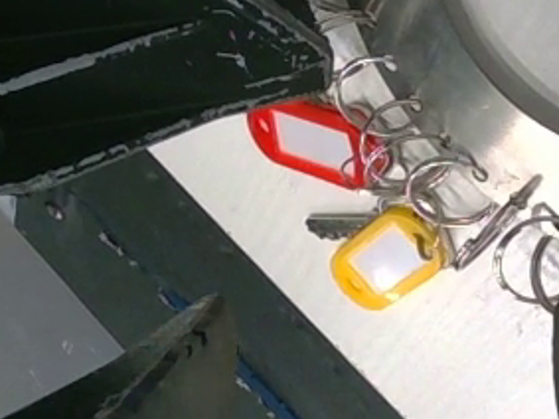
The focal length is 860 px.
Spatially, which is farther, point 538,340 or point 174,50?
point 538,340

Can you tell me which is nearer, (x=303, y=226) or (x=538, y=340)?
(x=538, y=340)

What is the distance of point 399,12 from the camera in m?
0.19

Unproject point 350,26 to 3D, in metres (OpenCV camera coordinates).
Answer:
(0.018, -0.044, 0.206)

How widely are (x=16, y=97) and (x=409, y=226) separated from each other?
10.9cm

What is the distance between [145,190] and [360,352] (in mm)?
102

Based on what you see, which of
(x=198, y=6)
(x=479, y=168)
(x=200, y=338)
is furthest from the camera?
(x=479, y=168)

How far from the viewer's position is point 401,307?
24.9 cm

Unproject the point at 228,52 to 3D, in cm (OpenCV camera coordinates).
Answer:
(-0.9, -3.0, 16.8)

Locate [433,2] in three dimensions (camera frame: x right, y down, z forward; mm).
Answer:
(35, -46, 187)

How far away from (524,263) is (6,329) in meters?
0.36

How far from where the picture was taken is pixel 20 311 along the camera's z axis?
18.41 inches

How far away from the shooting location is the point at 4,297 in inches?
18.68

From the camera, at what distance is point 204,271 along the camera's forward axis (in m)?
0.32

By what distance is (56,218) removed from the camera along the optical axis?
373 mm

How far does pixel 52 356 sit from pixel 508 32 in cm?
35.2

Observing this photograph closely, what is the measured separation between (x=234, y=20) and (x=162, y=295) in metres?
0.20

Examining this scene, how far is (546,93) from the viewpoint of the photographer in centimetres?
17.8

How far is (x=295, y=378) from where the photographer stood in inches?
12.31

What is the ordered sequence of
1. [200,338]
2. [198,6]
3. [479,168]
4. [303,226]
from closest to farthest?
[200,338] → [198,6] → [479,168] → [303,226]

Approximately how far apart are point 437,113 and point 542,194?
0.03 metres

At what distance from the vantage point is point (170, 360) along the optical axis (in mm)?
111
